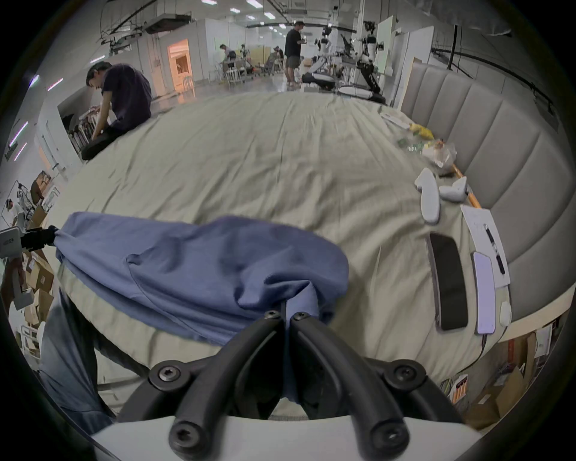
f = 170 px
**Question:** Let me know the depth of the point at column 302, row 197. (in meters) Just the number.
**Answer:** 0.261

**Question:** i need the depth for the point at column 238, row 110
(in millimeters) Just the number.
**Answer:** 514

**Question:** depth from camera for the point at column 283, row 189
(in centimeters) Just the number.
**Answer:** 26.9

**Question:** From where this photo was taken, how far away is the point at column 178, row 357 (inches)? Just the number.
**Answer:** 5.0

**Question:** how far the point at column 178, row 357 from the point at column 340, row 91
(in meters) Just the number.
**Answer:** 2.915

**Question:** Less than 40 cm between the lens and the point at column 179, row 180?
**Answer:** Yes

